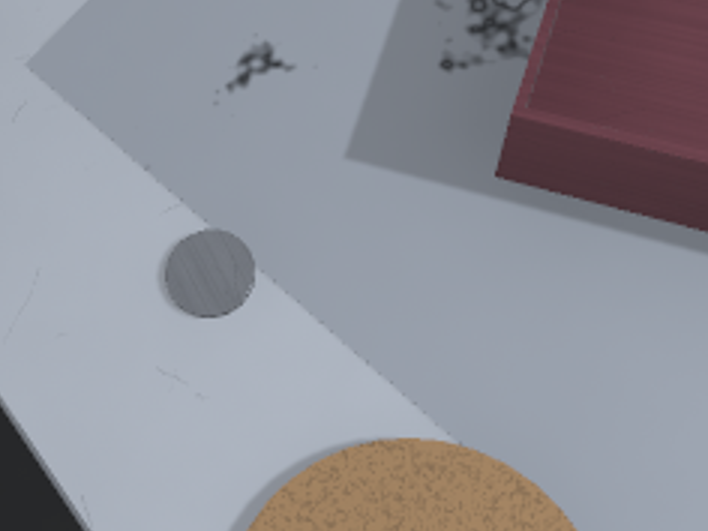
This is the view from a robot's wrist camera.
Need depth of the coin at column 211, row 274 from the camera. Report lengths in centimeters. 25 cm
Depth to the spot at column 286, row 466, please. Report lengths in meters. 0.23 m
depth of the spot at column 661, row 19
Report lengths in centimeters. 27 cm
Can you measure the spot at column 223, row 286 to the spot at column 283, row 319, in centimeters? 2 cm
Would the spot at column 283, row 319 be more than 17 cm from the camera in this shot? yep
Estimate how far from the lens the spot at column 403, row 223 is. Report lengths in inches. 10 in
